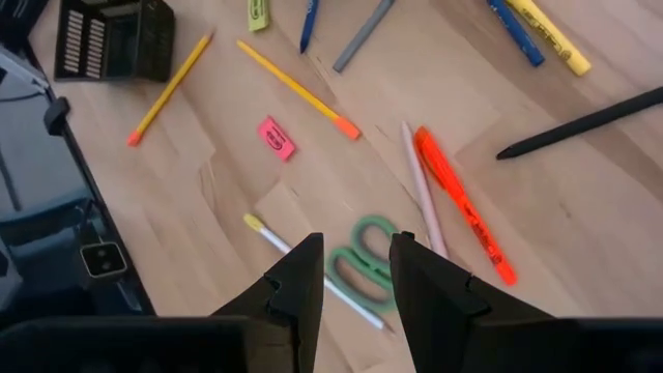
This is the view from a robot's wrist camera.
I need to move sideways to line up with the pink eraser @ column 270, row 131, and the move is 6.9 cm to the left.
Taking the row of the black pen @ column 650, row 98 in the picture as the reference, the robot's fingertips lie below it.
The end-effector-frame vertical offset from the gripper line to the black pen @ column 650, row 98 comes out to 3.5 cm up.
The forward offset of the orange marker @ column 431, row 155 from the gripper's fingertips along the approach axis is 16.8 cm.
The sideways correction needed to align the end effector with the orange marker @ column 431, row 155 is 7.2 cm to the right.
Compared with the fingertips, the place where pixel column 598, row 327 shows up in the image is lower.
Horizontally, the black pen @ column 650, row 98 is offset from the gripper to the right.
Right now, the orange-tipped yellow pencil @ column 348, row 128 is 20.6 cm from the gripper tips.
